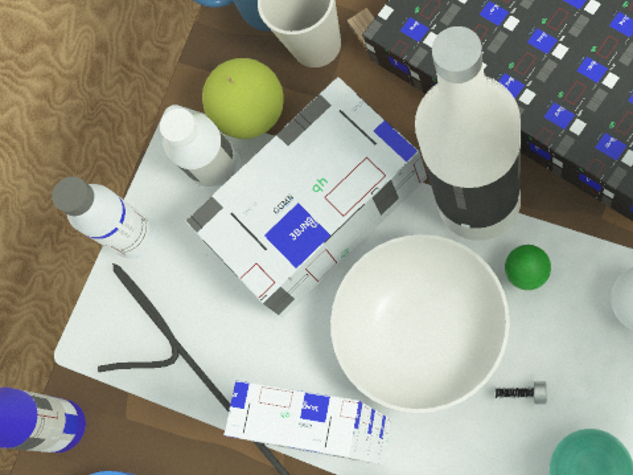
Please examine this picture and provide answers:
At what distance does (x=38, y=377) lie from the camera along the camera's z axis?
1.462 metres

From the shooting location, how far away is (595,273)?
0.794 meters

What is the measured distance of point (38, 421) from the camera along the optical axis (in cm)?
77.8

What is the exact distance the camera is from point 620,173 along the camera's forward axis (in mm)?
758

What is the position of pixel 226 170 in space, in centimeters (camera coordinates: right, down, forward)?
(-8.2, -6.2, 86.2)

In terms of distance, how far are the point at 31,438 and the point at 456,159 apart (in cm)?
41.5

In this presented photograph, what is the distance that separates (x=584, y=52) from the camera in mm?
793

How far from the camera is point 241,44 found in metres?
0.928

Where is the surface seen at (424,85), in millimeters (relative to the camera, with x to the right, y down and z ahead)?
(100, -141, 851)

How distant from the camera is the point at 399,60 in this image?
836 mm

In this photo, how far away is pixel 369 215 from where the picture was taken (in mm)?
809

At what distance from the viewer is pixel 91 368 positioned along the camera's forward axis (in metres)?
0.870

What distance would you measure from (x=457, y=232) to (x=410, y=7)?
8.30 inches

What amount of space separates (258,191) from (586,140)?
0.932 ft

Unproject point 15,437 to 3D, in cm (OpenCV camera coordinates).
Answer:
(-23.6, 15.7, 75.7)
